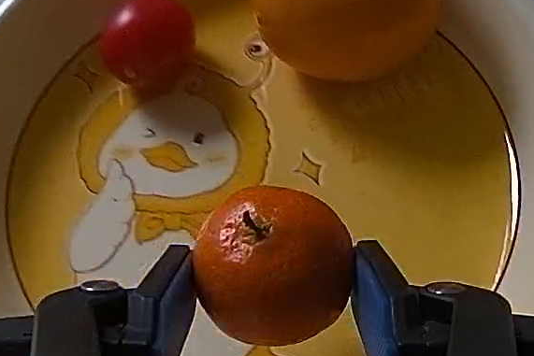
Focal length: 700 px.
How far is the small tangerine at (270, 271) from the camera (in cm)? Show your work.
Actual size ≈ 3.3 cm
Opposite edges: (264, 347), (278, 187)
Apparent size = √((278 − 264)² + (347 − 187)²) = 161 px
Depth = focal length × actual size ÷ apparent size = 700 × 3.3 ÷ 161 = 14.3 cm
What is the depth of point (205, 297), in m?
0.138
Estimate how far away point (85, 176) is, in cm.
21.9
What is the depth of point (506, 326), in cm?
9.1
